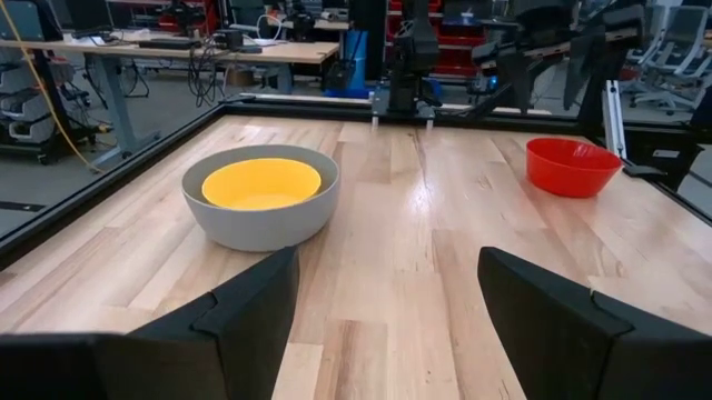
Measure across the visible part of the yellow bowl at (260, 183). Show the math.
Physical size ≈ 12.2 cm
Edge pixels: (204, 183), (320, 183)
Size in the image = 320 − 204 = 116 px
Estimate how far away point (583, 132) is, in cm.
70.2
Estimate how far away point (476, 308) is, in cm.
29.6
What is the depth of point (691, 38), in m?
3.426
